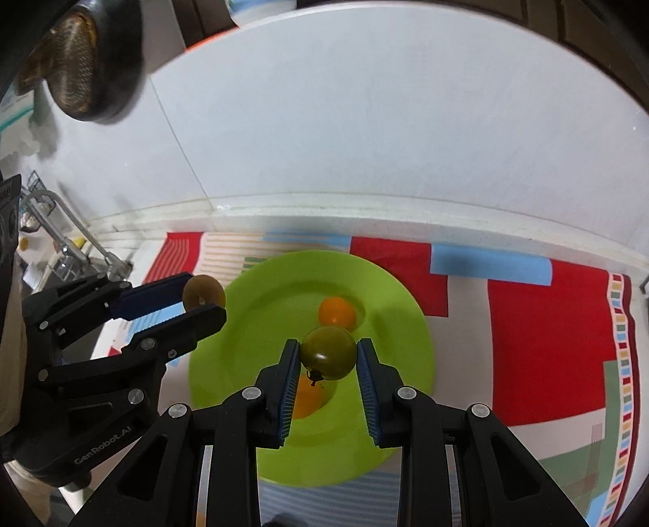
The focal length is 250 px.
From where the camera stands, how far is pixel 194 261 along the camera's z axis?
302 millimetres

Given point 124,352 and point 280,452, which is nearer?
point 124,352

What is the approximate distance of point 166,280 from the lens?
0.13 metres

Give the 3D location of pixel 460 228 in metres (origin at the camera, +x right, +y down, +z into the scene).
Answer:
(0.132, -0.050, 0.223)

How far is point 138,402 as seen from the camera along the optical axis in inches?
2.37

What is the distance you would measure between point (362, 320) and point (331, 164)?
5.78 inches

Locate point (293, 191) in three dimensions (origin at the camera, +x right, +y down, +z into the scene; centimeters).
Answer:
(-3.7, -9.4, 25.6)

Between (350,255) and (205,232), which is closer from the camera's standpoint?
(350,255)

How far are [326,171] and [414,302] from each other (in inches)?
5.79

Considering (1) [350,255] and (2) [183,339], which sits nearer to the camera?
(2) [183,339]

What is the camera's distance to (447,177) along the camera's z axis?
197 mm

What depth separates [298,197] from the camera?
261 millimetres

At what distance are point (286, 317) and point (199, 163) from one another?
20.3cm

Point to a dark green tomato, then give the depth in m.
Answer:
(328, 354), 0.105 m

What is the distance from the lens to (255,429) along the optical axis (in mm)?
63

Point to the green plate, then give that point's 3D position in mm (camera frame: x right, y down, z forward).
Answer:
[405, 345], at (63, 54, 192)

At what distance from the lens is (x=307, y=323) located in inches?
8.97

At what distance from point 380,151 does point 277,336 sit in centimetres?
19.1

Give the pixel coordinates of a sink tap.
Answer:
[68,239]

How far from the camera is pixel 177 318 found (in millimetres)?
106
